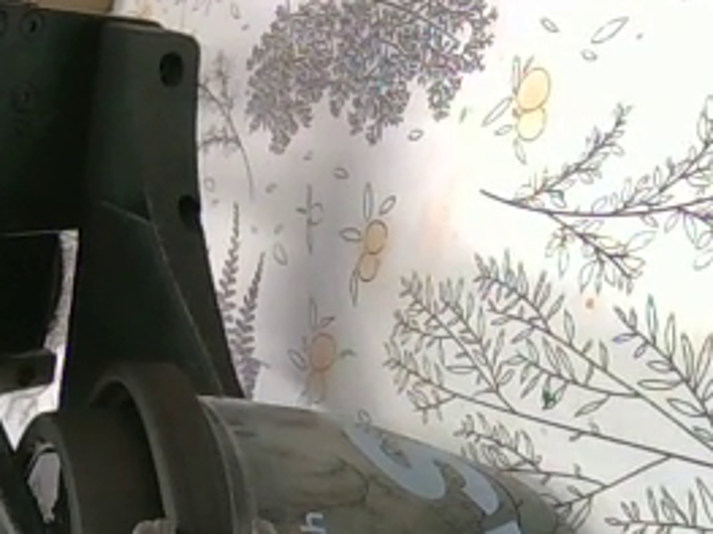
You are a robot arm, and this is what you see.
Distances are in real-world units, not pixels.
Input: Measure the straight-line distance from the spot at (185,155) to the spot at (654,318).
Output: around 108 mm
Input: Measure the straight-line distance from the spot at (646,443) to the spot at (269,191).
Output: around 154 mm
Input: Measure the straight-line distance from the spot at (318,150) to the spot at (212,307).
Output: around 82 mm
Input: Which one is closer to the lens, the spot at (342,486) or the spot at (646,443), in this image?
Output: the spot at (342,486)
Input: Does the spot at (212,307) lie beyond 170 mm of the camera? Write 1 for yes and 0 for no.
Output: 1
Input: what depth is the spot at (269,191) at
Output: around 319 mm
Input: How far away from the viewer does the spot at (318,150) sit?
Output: around 300 mm
